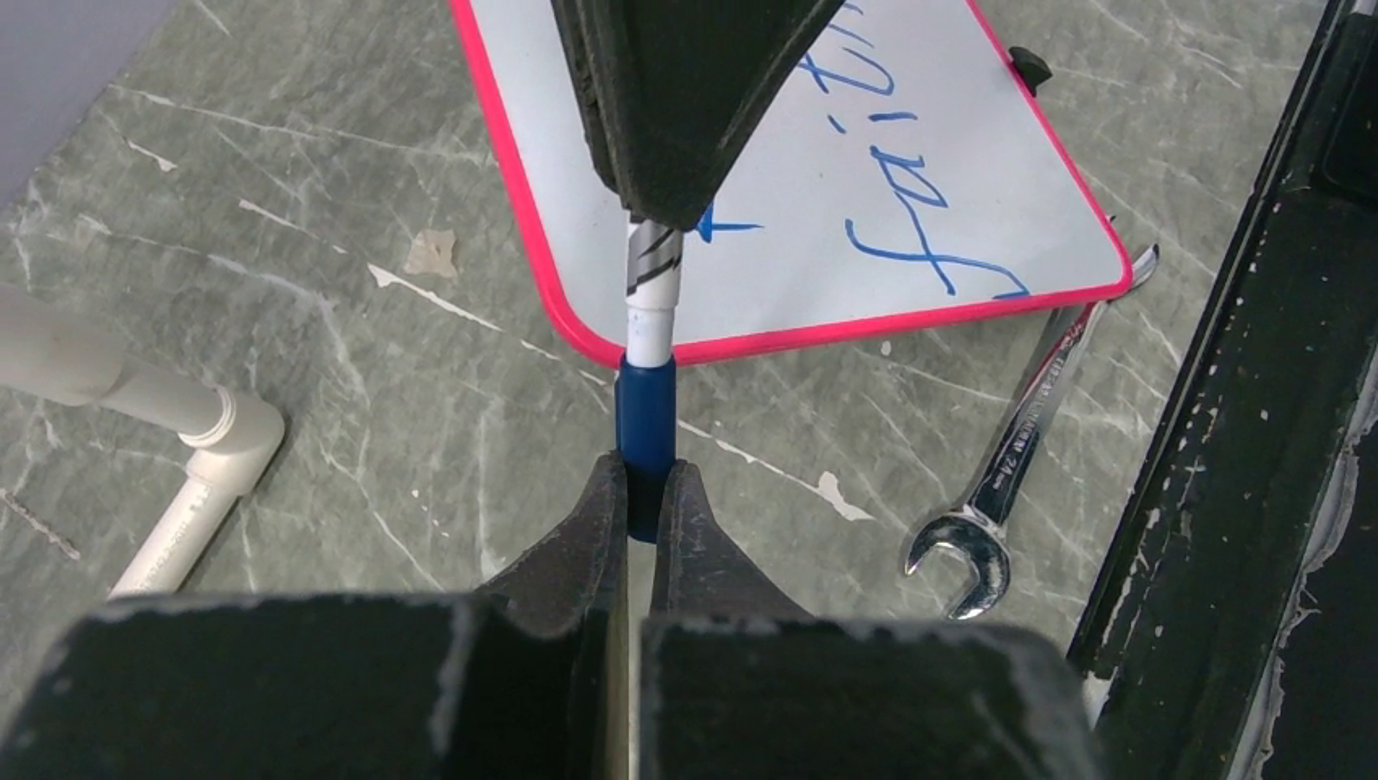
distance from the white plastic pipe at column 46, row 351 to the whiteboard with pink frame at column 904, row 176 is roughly 34.3 cm
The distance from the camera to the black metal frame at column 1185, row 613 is 31.4 cm.
